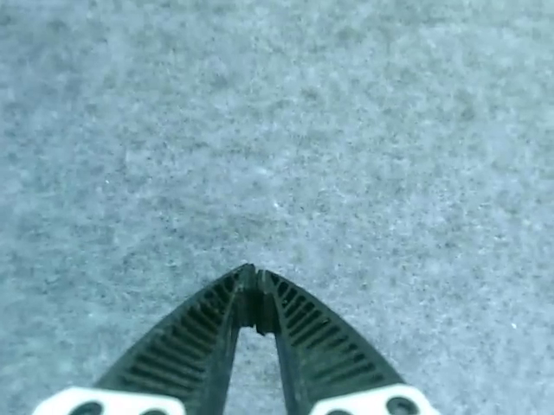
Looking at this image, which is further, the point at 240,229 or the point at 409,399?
the point at 240,229

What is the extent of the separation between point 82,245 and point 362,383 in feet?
0.352

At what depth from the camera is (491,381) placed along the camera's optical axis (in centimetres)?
13.8

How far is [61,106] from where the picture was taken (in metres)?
0.145

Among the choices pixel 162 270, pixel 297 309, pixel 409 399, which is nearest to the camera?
pixel 409 399

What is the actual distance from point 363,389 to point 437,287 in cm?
7.5

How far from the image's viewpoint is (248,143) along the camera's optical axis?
0.147m

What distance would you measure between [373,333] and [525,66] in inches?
4.83

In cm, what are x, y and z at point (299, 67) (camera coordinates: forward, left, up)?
(15.3, -0.5, 5.5)

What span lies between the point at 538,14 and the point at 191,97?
0.483 ft

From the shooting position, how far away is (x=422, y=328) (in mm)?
140

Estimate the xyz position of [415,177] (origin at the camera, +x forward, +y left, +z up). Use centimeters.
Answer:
(14.9, -4.8, 1.2)

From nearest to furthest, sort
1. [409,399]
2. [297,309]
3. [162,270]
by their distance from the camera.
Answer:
[409,399] < [297,309] < [162,270]

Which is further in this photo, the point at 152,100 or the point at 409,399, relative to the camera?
the point at 152,100

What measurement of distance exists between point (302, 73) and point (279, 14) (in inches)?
1.04

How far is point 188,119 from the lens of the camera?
0.147m

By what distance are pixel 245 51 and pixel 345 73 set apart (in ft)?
0.131

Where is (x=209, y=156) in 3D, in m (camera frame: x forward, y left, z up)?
(0.145, 0.029, 0.019)

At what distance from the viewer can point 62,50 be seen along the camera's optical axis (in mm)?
147

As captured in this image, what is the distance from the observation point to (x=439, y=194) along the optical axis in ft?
0.486

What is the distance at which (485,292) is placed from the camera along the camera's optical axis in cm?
14.3

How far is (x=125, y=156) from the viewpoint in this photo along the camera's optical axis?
14.4cm
